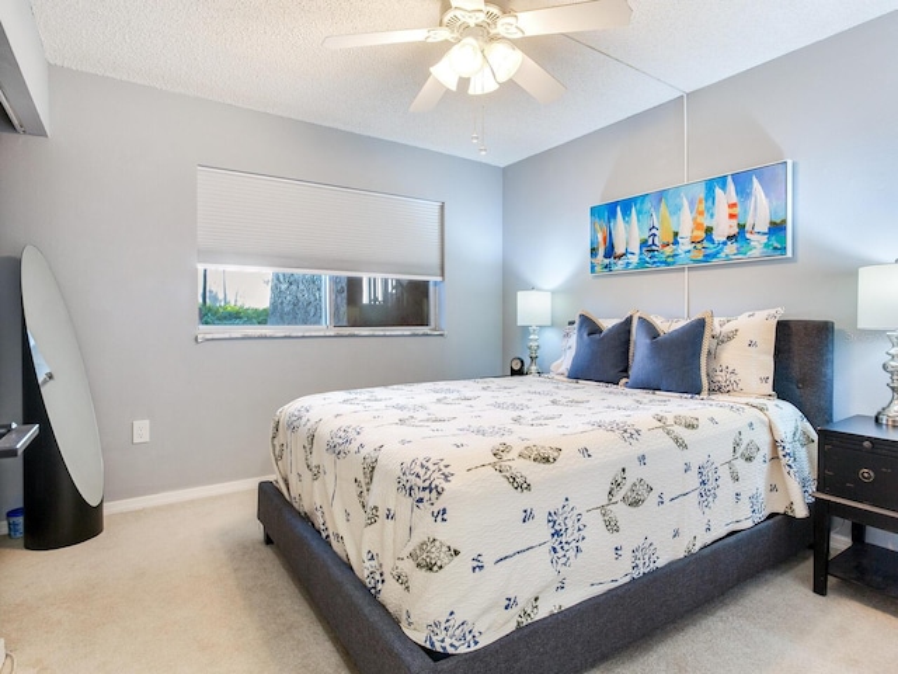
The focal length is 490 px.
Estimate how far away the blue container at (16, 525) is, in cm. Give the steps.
Edges: (15, 508), (15, 539)
True size ≈ 15.8 cm
Size in the image = 539 - 508 = 31 px
Distance from the camera = focal length · true size / size in the image = 490 · 15.8 / 31 = 249.7 cm
